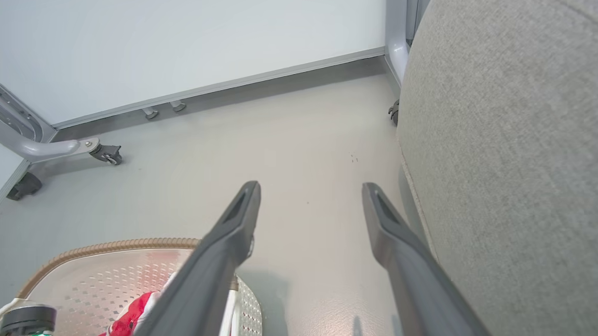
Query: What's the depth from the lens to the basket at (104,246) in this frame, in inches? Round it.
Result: The depth is 12 in.
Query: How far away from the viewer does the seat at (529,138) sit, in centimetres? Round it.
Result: I'd estimate 12 cm.
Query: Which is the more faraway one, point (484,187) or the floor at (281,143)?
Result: The floor at (281,143), by depth.
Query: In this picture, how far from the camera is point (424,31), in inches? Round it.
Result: 9 in.
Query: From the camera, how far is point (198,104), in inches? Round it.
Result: Its depth is about 29 in.
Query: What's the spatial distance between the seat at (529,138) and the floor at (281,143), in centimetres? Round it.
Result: I'd say 47 cm.
